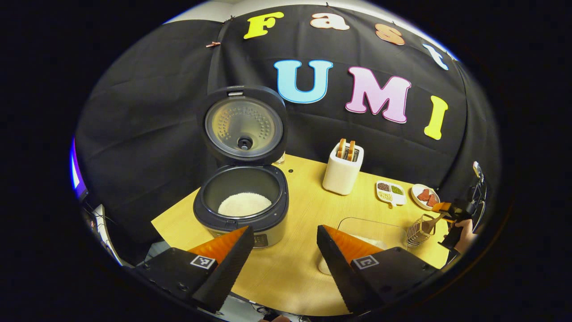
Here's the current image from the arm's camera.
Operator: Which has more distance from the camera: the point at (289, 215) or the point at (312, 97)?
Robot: the point at (312, 97)
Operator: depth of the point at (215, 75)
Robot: about 72.2 centimetres
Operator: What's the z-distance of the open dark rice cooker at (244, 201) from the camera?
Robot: about 41.3 centimetres
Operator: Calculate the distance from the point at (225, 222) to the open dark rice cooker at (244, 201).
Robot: about 16.8 centimetres
